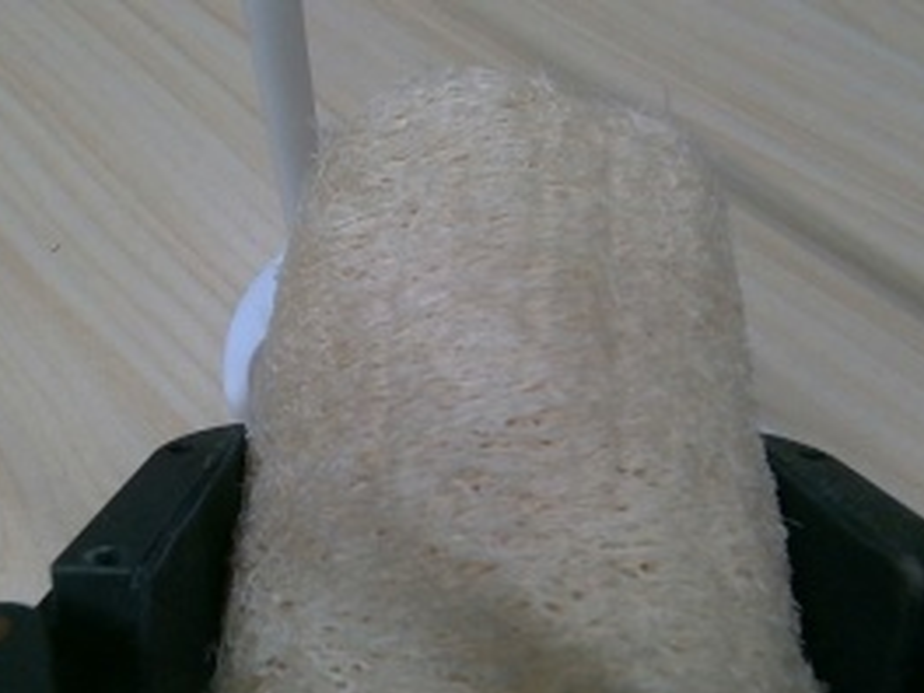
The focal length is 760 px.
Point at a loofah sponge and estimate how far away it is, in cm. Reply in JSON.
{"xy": [516, 666], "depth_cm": 5.3}
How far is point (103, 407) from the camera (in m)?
0.15
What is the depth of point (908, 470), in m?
0.14
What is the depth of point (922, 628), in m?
0.06
